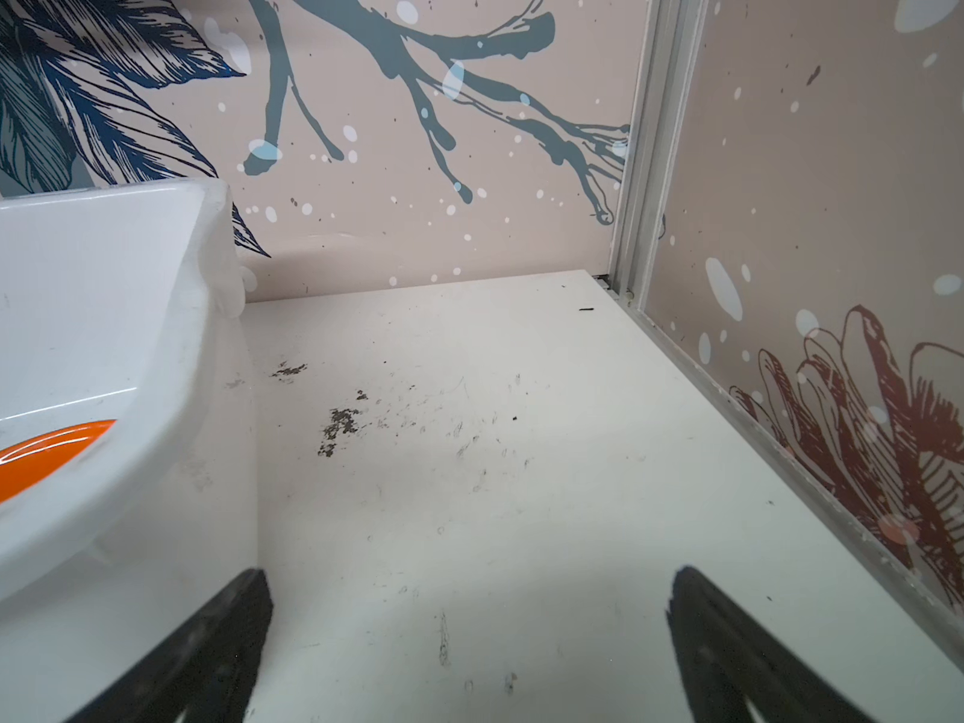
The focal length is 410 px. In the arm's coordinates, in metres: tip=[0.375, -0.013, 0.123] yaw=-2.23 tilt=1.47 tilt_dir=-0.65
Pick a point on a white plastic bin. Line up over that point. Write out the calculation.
White plastic bin: at (68, 302)
Where the gripper would land: below the image
Gap right in the image ≈ -0.285 m
Gap up in the image ≈ 0.212 m
Image right, in the arm's axes = (cos(yaw), sin(yaw)) = (cos(-2.23), sin(-2.23)) = (-0.612, -0.790)
Image up, in the arm's axes = (-sin(yaw), cos(yaw)) = (0.790, -0.612)
Move = gap right · image right + gap up · image up = -0.285 · (-0.612, -0.790) + 0.212 · (0.790, -0.612) = (0.342, 0.095) m
Goal = tip + move = (0.375, -0.013) + (0.342, 0.095) = (0.717, 0.082) m
Length of the move = √(0.342² + 0.095²) = 0.355 m
Lined up before moving (within 0.02 m)? 0.355 ≥ 0.02, so no
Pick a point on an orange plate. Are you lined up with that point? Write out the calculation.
Orange plate: at (11, 470)
Where the gripper would land: below the image
Gap right in the image ≈ -0.257 m
Gap up in the image ≈ 0.108 m
Image right, in the arm's axes = (cos(yaw), sin(yaw)) = (cos(-2.23), sin(-2.23)) = (-0.612, -0.790)
Image up, in the arm's axes = (-sin(yaw), cos(yaw)) = (0.790, -0.612)
Move = gap right · image right + gap up · image up = -0.257 · (-0.612, -0.790) + 0.108 · (0.790, -0.612) = (0.243, 0.137) m
Goal = tip + move = (0.375, -0.013) + (0.243, 0.137) = (0.618, 0.124) m
Length of the move = √(0.243² + 0.137²) = 0.279 m
Lined up (within 0.02 m)? 0.279 ≥ 0.02, so no
